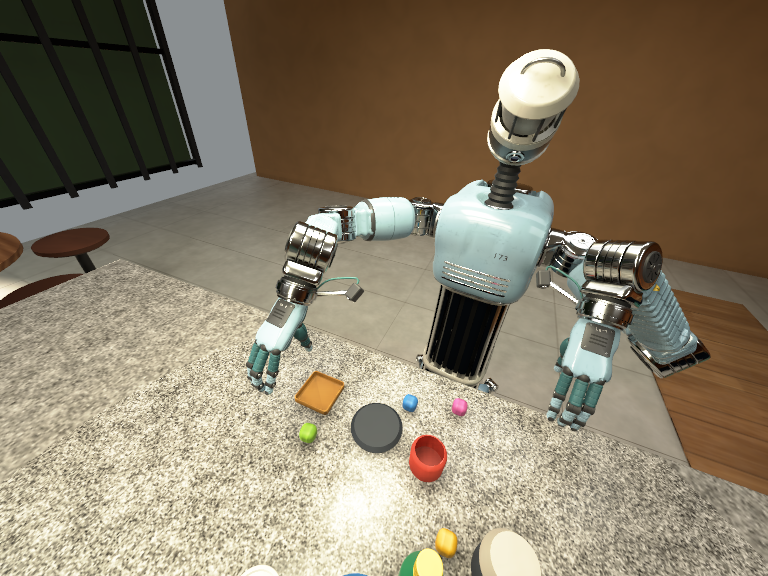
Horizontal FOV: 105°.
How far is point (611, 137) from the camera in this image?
10.240 ft

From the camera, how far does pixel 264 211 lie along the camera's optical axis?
3.98 m

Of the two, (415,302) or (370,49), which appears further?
(370,49)

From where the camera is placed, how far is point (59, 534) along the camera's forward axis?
1.601 ft

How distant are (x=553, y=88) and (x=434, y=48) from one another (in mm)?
3645

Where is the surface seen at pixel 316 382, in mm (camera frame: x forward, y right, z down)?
(750, -171, 239)

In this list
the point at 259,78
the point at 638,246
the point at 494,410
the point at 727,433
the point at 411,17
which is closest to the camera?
the point at 638,246

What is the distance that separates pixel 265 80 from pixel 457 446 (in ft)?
17.36

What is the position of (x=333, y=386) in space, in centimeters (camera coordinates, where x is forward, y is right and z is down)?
(74.3, -12.7, 24.7)

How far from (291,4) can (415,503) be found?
16.812ft

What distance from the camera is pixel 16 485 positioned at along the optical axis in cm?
54.0

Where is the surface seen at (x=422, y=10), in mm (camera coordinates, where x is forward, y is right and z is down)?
(3192, 415, -2990)

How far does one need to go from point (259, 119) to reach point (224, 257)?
2.91 metres

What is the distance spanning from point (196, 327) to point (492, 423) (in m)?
0.86

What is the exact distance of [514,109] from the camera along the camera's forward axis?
0.56 meters

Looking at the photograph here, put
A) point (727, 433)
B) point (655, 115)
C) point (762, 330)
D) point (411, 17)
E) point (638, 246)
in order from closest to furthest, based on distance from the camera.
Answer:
point (638, 246) → point (727, 433) → point (762, 330) → point (655, 115) → point (411, 17)

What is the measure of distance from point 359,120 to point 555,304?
3382 mm

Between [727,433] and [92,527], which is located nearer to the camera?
[92,527]

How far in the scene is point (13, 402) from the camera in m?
0.67

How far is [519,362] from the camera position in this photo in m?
2.05

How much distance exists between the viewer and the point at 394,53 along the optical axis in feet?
11.47

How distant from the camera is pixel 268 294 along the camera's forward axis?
252.1 centimetres

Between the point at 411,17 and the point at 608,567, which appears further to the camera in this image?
the point at 411,17
